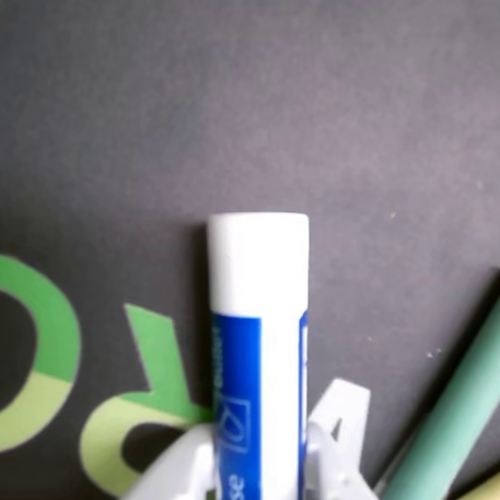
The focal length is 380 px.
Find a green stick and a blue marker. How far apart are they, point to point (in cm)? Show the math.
Green stick: at (474, 400), depth ≈ 8.0 cm
Blue marker: at (258, 367), depth ≈ 6.5 cm
Difference in the image plane ≈ 4.6 cm
Depth difference = 8.0 - 6.5 = 1.5 cm
Total distance = √(difference in the image plane² + depth difference²) = √(4.6² + 1.5²) = 4.8 cm
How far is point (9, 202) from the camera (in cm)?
7.3
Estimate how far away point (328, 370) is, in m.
0.084
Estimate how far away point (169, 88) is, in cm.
7.6
